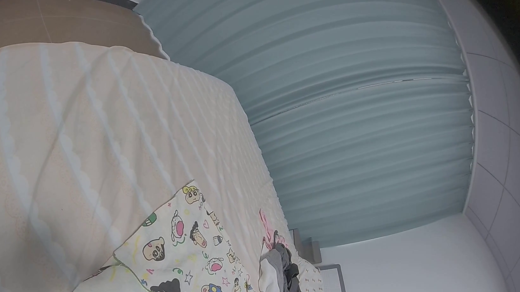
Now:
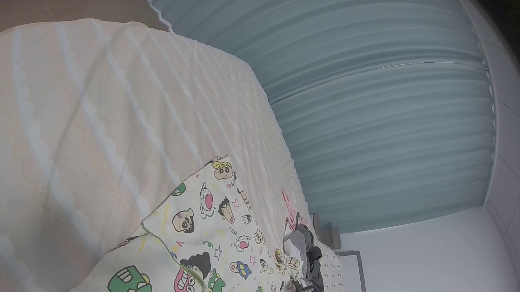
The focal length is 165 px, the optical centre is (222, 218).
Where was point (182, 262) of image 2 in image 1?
[152, 289]
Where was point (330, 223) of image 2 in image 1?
[310, 238]
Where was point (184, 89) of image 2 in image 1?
[161, 117]
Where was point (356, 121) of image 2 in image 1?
[333, 141]
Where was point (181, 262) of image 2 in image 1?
[151, 288]
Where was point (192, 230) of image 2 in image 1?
[162, 257]
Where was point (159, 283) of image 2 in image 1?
out of view
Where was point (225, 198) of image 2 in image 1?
[195, 222]
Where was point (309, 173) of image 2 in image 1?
[288, 191]
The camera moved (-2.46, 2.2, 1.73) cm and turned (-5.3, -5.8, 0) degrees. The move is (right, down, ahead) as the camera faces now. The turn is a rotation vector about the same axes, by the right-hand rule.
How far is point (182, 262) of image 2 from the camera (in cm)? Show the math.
Match in image 1: (152, 289)
Lens distortion: too large to triangulate
Depth by eye ≈ 22.7 cm
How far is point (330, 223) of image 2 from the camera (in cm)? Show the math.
Match in image 1: (310, 238)
Lens distortion: too large to triangulate
Depth by eye ≈ 184.4 cm
